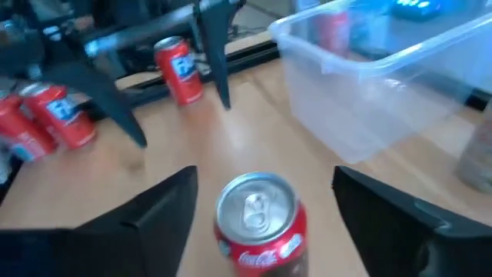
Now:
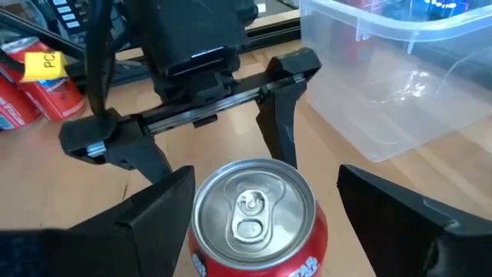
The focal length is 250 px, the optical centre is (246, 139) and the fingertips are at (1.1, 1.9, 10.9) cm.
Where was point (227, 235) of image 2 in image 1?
[240, 225]
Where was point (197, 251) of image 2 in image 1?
[222, 237]
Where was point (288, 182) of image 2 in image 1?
[279, 187]
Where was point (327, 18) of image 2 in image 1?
[300, 54]
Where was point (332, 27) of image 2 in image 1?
[305, 60]
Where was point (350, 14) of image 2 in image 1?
[317, 54]
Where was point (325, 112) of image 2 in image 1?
[308, 123]
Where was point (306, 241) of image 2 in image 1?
[291, 224]
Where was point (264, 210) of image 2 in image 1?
[264, 207]
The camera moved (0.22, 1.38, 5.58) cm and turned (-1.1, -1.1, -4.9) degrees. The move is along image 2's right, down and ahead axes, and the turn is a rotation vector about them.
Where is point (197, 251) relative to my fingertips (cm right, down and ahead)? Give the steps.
Same point in image 1: (222, 237)
Lens distortion: small
Without the rotation = (222, 237) rotated by (1.1, 1.1, 4.9) degrees = (219, 229)
Parallax in x = 219 - 197 = 22 px
Pixels from centre = 219 - 246 = -27 px
Depth = (focal length × move right - pixels from centre × move ahead) / parallax = (250 × 0.22 - (-27) × 5.58) / 22 = (55 - (-150.66)) / 22 = 205.66 / 22 = 9.3 cm
Right of the camera = (x - centre x) × depth / focal length = (197 - 246) × 9.3 / 250 = -1.8 cm
Down from the camera = (y - centre y) × depth / focal length = (251 - 139) × 9.3 / 250 = 4.2 cm
From the fingertips = (right, down, depth) - fingertips = (-1.8, 4.2, 9.3) - (1.1, 1.9, 10.9) = (-2.9, 2.3, -1.6) cm
Between the fingers? maybe
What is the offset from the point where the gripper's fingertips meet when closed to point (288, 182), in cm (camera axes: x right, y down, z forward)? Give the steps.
Same point in image 1: (279, 187)
Lens distortion: small, but the shift is too small to rely on once the turn is undone
Estimated depth ≈ 10.2 cm
Right of the camera = (x - centre x) × depth / focal length = (288 - 246) × 10.2 / 250 = 1.7 cm
Down from the camera = (y - centre y) × depth / focal length = (182 - 139) × 10.2 / 250 = 1.8 cm
From the fingertips = (right, down, depth) - fingertips = (1.7, 1.8, 10.2) - (1.1, 1.9, 10.9) = (0.6, -0.1, -0.7) cm
Between the fingers? yes
